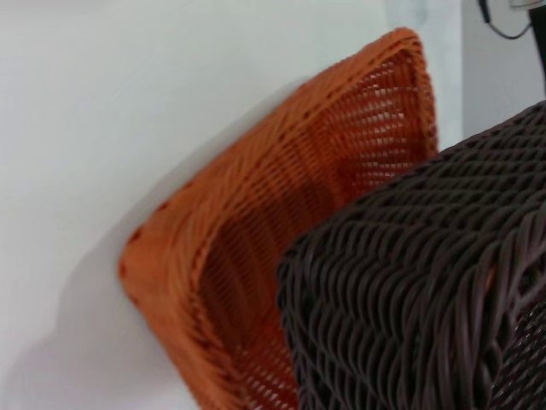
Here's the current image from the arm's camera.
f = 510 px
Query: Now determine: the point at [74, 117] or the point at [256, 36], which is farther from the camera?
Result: point at [256, 36]
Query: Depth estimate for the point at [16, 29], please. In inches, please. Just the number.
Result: 9.8
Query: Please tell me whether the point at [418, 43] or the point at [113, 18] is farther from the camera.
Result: point at [418, 43]
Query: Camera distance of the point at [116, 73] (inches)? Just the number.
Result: 11.5
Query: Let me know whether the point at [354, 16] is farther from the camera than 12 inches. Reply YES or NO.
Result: YES
